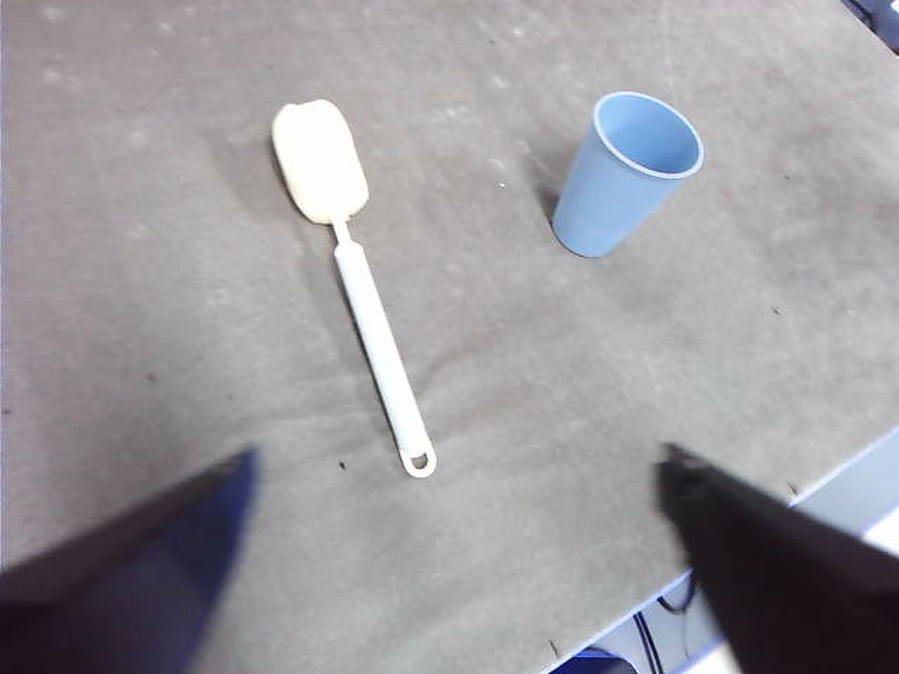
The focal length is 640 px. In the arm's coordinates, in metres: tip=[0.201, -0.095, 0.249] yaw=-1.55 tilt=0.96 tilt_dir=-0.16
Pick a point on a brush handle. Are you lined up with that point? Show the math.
Brush handle: at (413, 443)
Where the gripper would land if lowered straight down: (349, 639)
Offset right in the picture ~ 0.028 m
Offset up in the picture ~ 0.106 m
Picture right, in the arm's axes = (cos(yaw), sin(yaw)) = (cos(-1.55), sin(-1.55)) = (0.021, -1.000)
Picture up, in the arm's axes = (-sin(yaw), cos(yaw)) = (1.000, 0.021)
Move = offset right * picture right + offset up * picture up = 0.028 * (0.021, -1.000) + 0.106 * (1.000, 0.021) = (0.107, -0.026) m
Goal = tip + move = (0.201, -0.095) + (0.107, -0.026) = (0.308, -0.121) m
Length of the move = sqrt(0.107**2 + (-0.026)**2) = 0.110 m
Lined up (within 0.02 m)? 0.110 >= 0.02, so no
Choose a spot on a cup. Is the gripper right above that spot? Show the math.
Cup: at (641, 146)
Where the gripper would land if lowered straight down: (349, 639)
Offset right in the picture ~ 0.177 m
Offset up in the picture ~ 0.325 m
Picture right, in the arm's axes = (cos(yaw), sin(yaw)) = (cos(-1.55), sin(-1.55)) = (0.021, -1.000)
Picture up, in the arm's axes = (-sin(yaw), cos(yaw)) = (1.000, 0.021)
Move = offset right * picture right + offset up * picture up = 0.177 * (0.021, -1.000) + 0.325 * (1.000, 0.021) = (0.329, -0.170) m
Goal = tip + move = (0.201, -0.095) + (0.329, -0.170) = (0.530, -0.265) m
Length of the move = sqrt(0.329**2 + (-0.170)**2) = 0.370 m
Lined up (within 0.02 m)? 0.370 >= 0.02, so no
